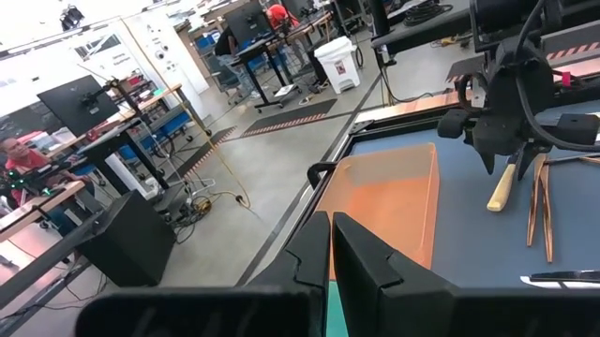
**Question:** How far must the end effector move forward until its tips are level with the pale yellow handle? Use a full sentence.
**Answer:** Ignoring sideways offset, the pale yellow handle is ahead of the fingertips along the tool axis by 0.295 meters.

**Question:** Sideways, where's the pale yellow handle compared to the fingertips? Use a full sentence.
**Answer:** The left/right displacement of the pale yellow handle relative to the tool tip is 0.269 meters right.

